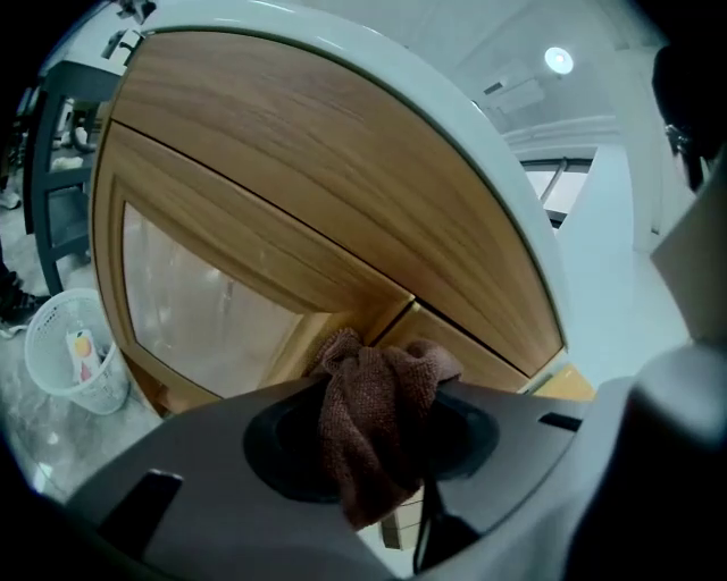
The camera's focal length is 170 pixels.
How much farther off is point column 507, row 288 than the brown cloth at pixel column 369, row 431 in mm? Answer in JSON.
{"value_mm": 25}
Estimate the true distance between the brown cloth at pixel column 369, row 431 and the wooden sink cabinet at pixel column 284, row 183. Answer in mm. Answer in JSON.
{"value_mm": 124}
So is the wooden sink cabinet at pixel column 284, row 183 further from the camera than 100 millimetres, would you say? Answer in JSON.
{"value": false}
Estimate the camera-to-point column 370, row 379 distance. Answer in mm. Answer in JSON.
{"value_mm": 83}
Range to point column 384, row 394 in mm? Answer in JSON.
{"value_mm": 79}
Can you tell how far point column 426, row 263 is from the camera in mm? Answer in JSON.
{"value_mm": 86}
